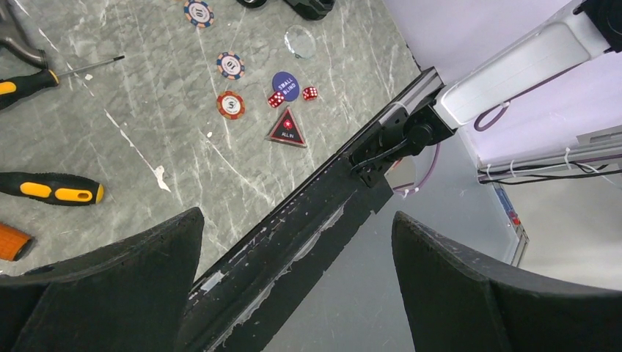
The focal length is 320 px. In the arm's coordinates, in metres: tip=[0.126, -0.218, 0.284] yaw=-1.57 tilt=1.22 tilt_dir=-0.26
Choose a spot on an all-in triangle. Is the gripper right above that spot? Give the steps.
All-in triangle: pixel (286, 129)
Where the gripper would land: (166, 239)
Error right in the image ≈ 0.146 m
Error up in the image ≈ 0.170 m
Image right, in the arm's axes = (cos(yaw), sin(yaw)) = (cos(-1.57), sin(-1.57)) = (0.001, -1.000)
Image up, in the arm's axes = (-sin(yaw), cos(yaw)) = (1.000, 0.001)
Move = error right * image right + error up * image up = 0.146 * (0.001, -1.000) + 0.170 * (1.000, 0.001) = (0.170, -0.146) m
Goal = tip + move = (0.126, -0.218) + (0.170, -0.146) = (0.296, -0.364) m
Length of the move = sqrt(0.170^2 + (-0.146)^2) = 0.224 m
Lined up (within 0.02 m)? 0.224 >= 0.02, so no
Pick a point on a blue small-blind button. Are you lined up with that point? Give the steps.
Blue small-blind button: pixel (284, 85)
Where the gripper would land: (166, 239)
Error right in the image ≈ 0.140 m
Error up in the image ≈ 0.243 m
Image right, in the arm's axes = (cos(yaw), sin(yaw)) = (cos(-1.57), sin(-1.57)) = (0.001, -1.000)
Image up, in the arm's axes = (-sin(yaw), cos(yaw)) = (1.000, 0.001)
Move = error right * image right + error up * image up = 0.140 * (0.001, -1.000) + 0.243 * (1.000, 0.001) = (0.243, -0.140) m
Goal = tip + move = (0.126, -0.218) + (0.243, -0.140) = (0.369, -0.358) m
Length of the move = sqrt(0.243^2 + (-0.140)^2) = 0.280 m
Lined up (within 0.02 m)? 0.280 >= 0.02, so no
